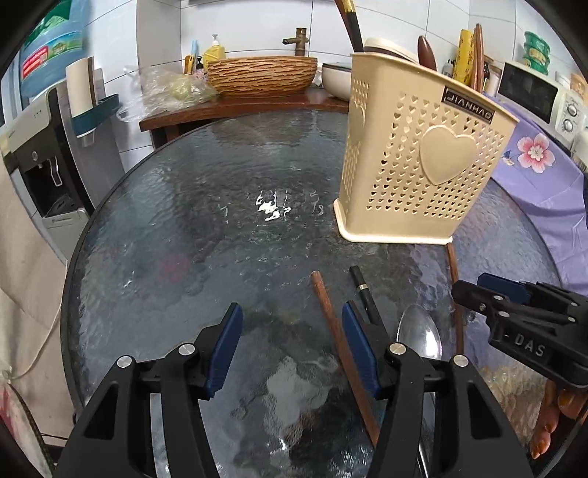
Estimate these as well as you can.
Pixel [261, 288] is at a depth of 168 millimeters.
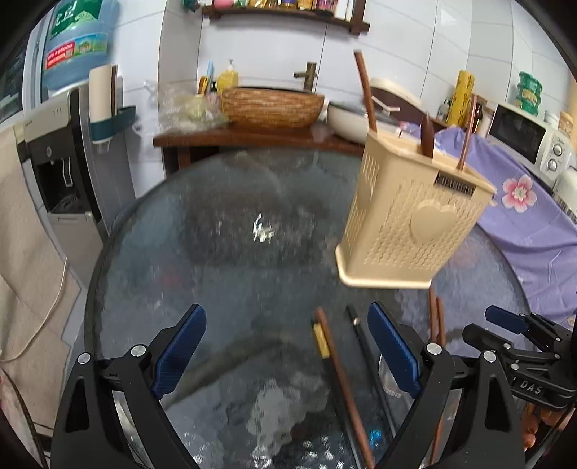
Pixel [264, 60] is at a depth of 778 millimeters.
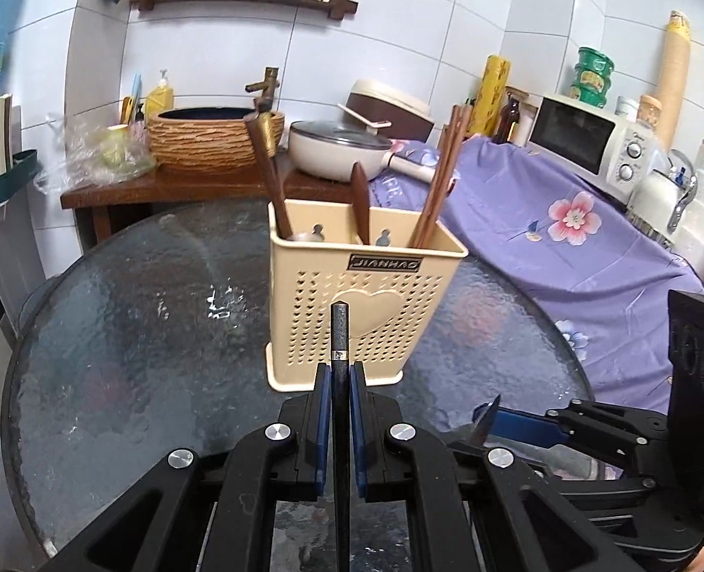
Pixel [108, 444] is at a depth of 180 millimeters.
